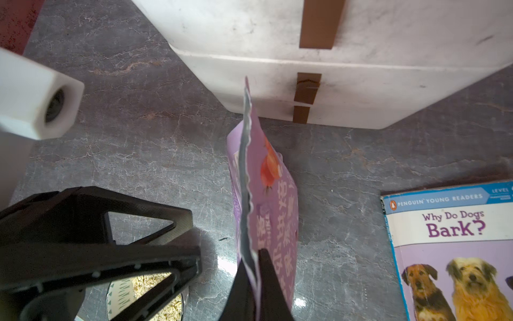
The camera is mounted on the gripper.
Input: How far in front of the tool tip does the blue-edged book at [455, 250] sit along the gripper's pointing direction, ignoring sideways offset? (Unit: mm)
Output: 94 millimetres
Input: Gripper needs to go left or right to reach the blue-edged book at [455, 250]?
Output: right
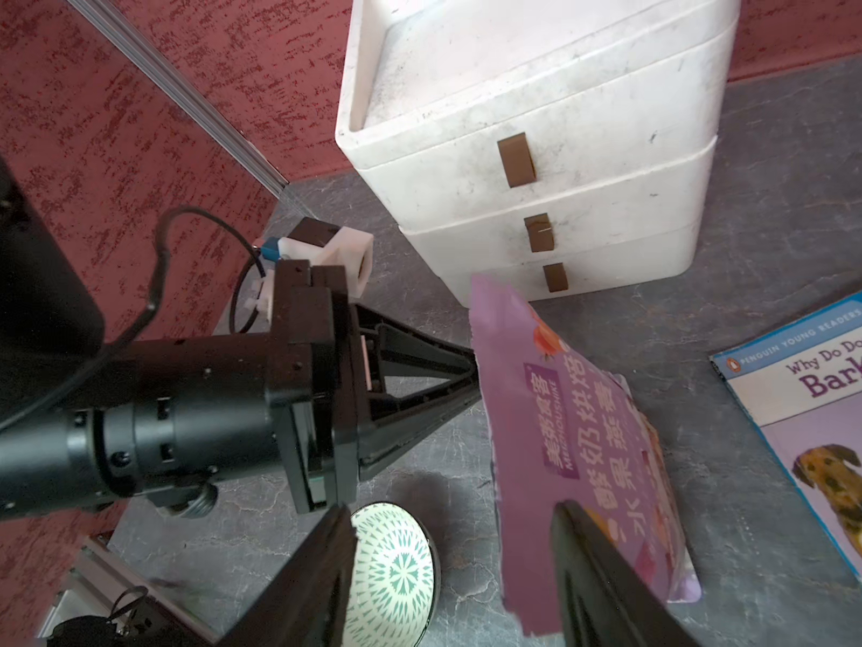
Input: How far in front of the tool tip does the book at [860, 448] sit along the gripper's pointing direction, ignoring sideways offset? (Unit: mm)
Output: 138 millimetres
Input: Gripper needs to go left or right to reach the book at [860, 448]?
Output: right
